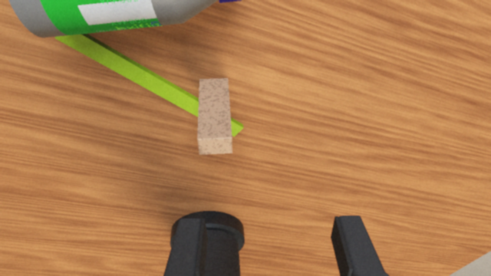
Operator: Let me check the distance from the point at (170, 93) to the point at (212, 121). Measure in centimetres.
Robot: 5.9cm.
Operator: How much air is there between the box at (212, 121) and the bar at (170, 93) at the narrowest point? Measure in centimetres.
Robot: 0.5cm.
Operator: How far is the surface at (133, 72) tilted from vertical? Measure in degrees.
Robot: 90 degrees.
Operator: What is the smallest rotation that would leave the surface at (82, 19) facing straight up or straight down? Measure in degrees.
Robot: 20 degrees.
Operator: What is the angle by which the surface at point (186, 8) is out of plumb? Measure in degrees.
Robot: 53 degrees.
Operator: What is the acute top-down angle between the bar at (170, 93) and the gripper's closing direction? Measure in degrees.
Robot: 42 degrees.
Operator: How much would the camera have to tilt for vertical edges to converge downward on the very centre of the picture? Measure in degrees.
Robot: 44 degrees.
